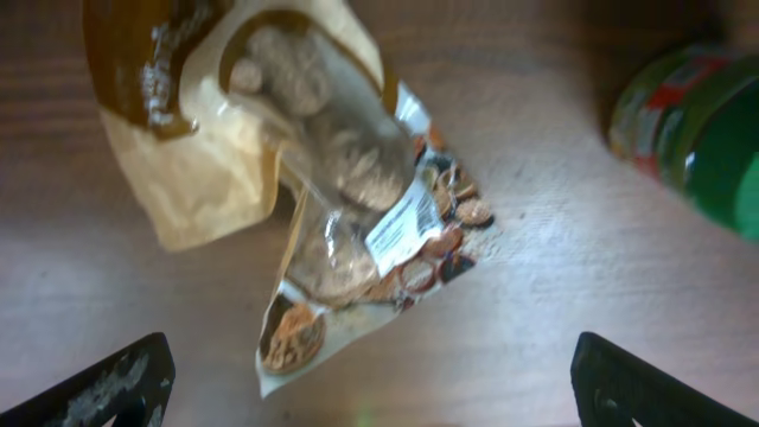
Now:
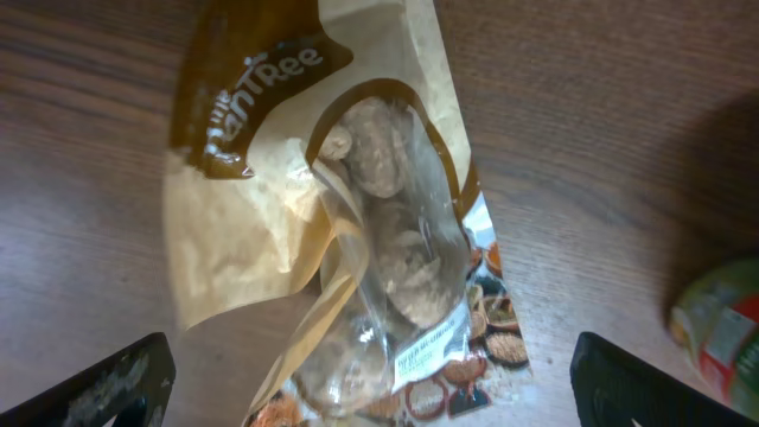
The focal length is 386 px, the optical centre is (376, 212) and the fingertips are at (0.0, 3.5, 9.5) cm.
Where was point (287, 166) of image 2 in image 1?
[213, 107]
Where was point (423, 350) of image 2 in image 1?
[390, 228]
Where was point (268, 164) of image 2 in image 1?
[199, 111]
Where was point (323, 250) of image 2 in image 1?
[276, 173]
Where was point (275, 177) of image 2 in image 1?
[210, 120]
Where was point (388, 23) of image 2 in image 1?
out of view
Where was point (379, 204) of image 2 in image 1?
[312, 119]
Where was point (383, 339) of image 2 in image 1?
[347, 227]
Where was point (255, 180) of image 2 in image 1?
[201, 133]
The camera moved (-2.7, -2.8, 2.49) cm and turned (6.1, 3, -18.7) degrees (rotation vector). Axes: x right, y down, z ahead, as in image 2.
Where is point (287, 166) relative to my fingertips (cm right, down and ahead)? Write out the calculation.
Match in image 1: (213, 107)
Lens distortion: small
With the camera's turn undone = (213, 107) rotated by (-6.1, -3, 18.7) degrees = (230, 99)
Parallax in y = 99 - 166 = -67 px
Pixels from centre = 99 - 212 = -113 px
Depth = (focal length · move down - pixels from centre · move ahead) / parallax = (386 · (-2.8) - (-113) · 2.49) / (-67) = (-1080.8 - (-281.37)) / (-67) = -799.43 / (-67) = 11.9 cm
Right of the camera = (x - centre x) · depth / focal length = (287 - 376) · 11.9 / 386 = -2.7 cm
Down from the camera = (y - centre y) · depth / focal length = (166 - 212) · 11.9 / 386 = -1.4 cm
Offset = (right, down, depth) - fingertips = (-2.7, -1.4, 11.9) - (0.0, 3.5, 9.5) = (-2.7, -4.9, 2.4) cm
Between the fingers? no
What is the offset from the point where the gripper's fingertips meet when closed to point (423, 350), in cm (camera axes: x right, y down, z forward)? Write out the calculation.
Match in image 1: (390, 228)
Lens distortion: small
With the camera's turn undone = (390, 228) rotated by (-6.1, -3, 18.7) degrees = (358, 269)
Parallax in y = 269 - 350 = -81 px
Pixels from centre = 269 - 212 = 57 px
Depth = (focal length · move down - pixels from centre · move ahead) / parallax = (386 · (-2.8) - 57 · 2.49) / (-81) = (-1080.8 - 141.93) / (-81) = -1222.73 / (-81) = 15.1 cm
Right of the camera = (x - centre x) · depth / focal length = (423 - 376) · 15.1 / 386 = 1.8 cm
Down from the camera = (y - centre y) · depth / focal length = (350 - 212) · 15.1 / 386 = 5.4 cm
Offset = (right, down, depth) - fingertips = (1.8, 5.4, 15.1) - (0.0, 3.5, 9.5) = (1.8, 1.9, 5.6) cm
Between the fingers? no
